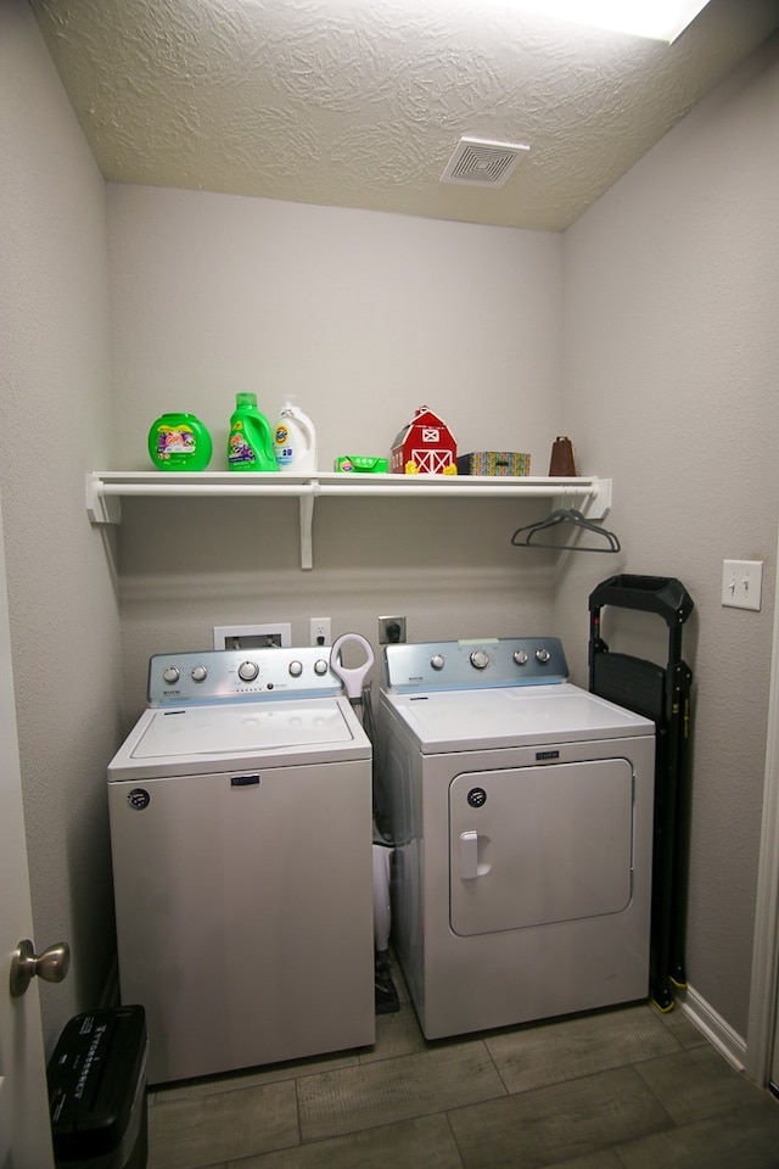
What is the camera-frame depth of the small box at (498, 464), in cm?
197.3
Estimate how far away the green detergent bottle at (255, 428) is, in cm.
179.5
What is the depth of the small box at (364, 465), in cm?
186.5
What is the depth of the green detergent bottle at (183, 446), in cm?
174.9
